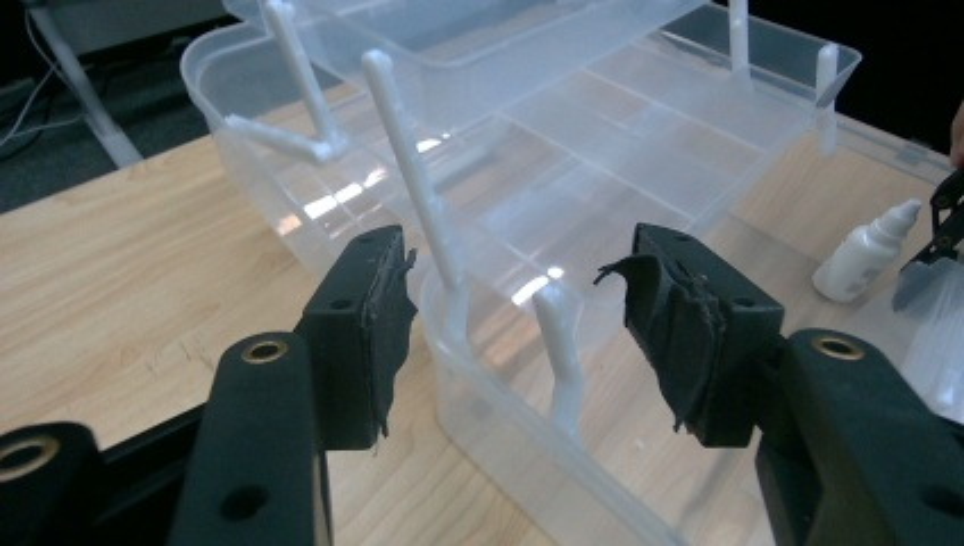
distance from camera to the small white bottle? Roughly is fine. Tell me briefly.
The small white bottle appears at a camera distance of 32 centimetres.
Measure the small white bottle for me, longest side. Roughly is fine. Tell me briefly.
At full length, the small white bottle measures close to 9 centimetres.
